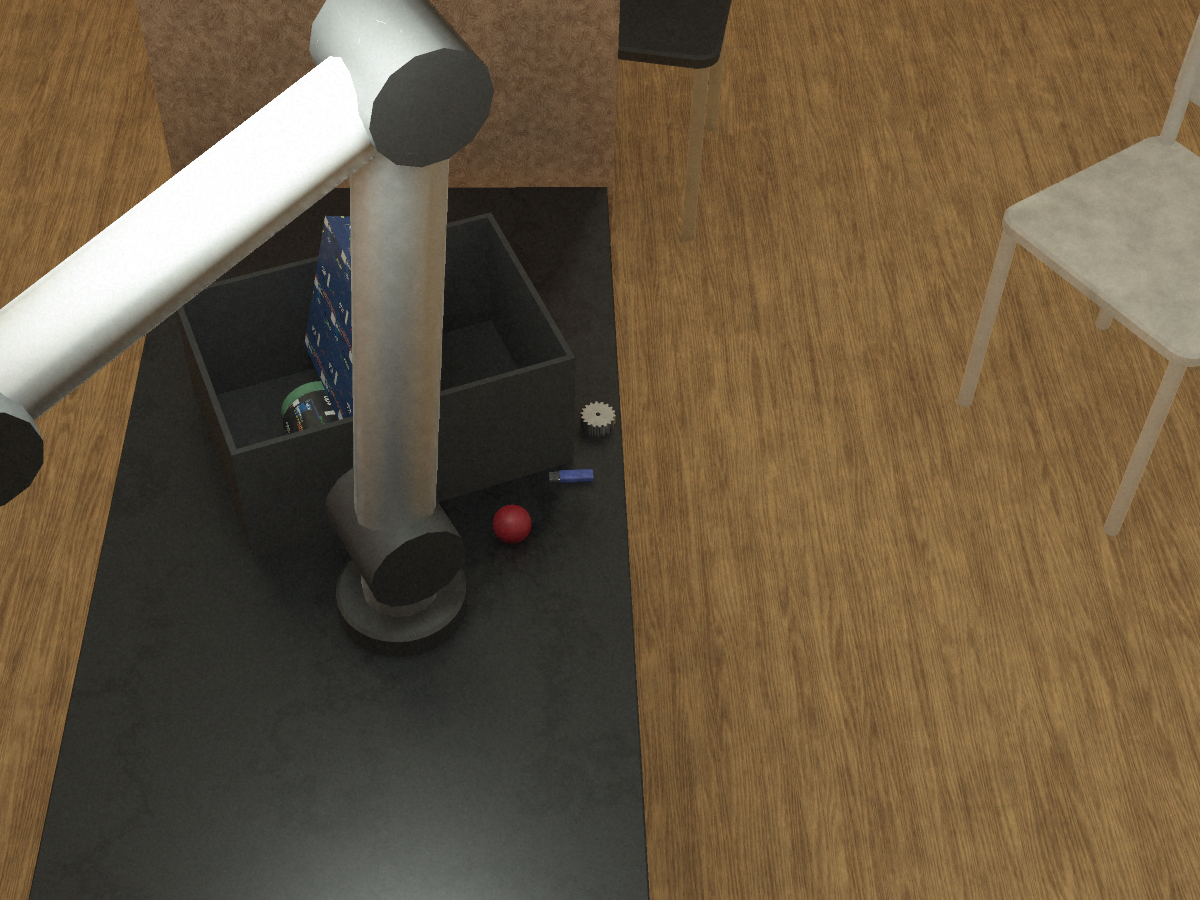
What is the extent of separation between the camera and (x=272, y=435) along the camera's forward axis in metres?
1.93

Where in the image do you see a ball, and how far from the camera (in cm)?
(512,523), 181.0 cm

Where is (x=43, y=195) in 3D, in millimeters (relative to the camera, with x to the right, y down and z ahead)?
(-1179, -539, 3512)

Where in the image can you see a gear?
(597, 419)

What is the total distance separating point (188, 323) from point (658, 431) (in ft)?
4.62

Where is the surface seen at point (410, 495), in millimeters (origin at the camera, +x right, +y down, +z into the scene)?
(-182, 44, 1593)

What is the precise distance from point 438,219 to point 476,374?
64.3cm

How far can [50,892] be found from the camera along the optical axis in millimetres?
1551

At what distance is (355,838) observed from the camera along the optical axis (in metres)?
1.59

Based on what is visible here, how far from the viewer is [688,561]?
9.523ft

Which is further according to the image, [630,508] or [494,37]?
[630,508]

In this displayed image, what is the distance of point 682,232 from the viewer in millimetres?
3456

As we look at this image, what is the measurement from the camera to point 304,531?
1820mm

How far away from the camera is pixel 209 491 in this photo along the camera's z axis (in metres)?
1.88

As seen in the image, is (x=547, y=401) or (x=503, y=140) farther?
(x=503, y=140)

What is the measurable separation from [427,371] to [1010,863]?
148.1cm

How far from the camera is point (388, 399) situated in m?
1.49

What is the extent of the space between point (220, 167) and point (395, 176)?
0.469ft

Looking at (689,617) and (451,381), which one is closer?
(451,381)
